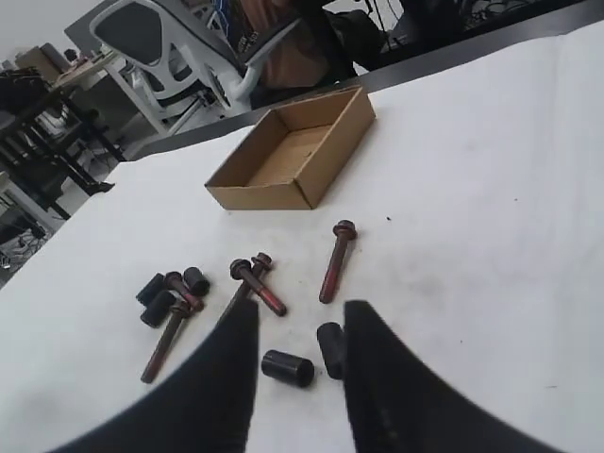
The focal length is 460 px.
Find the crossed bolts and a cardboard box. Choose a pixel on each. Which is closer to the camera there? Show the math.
Crossed bolts: at (260, 287), depth: about 38.4 cm
Cardboard box: at (260, 196), depth: about 48.3 cm
Comparison: 38.4 < 48.3
Answer: crossed bolts
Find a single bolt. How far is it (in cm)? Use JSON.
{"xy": [335, 260], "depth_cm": 36.7}
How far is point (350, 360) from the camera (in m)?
0.106
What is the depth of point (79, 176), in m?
2.249
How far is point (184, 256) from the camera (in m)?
0.521
